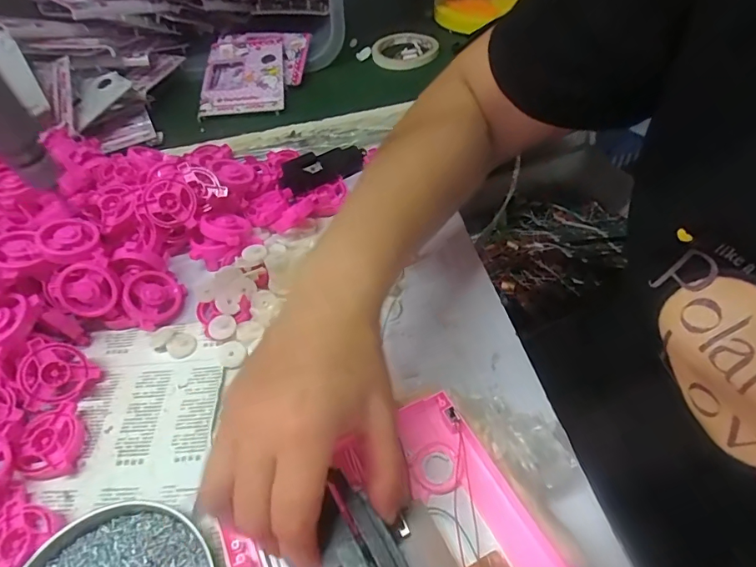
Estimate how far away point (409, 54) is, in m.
0.722
